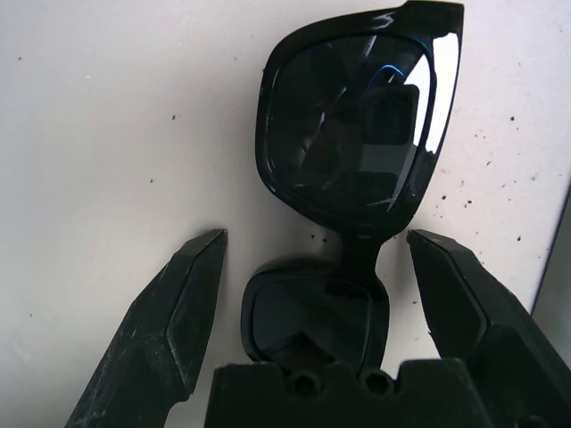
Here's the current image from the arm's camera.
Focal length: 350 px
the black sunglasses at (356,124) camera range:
102 mm
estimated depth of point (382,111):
101 mm
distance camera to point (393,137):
103 mm
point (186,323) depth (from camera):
83 mm
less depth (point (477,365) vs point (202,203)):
point (477,365)
